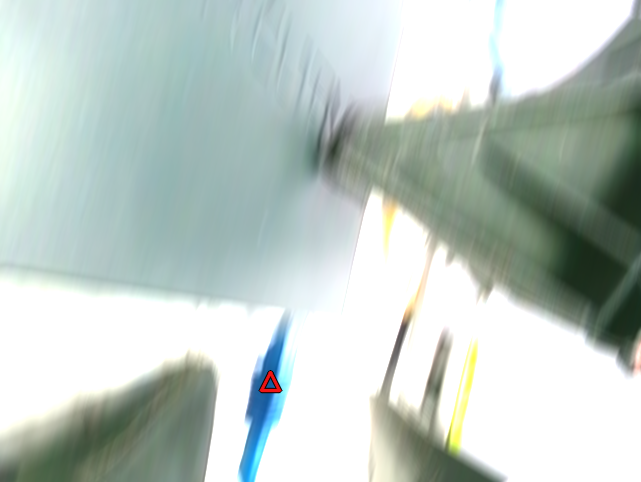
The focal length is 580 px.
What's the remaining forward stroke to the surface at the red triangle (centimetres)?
around 1.1 centimeters
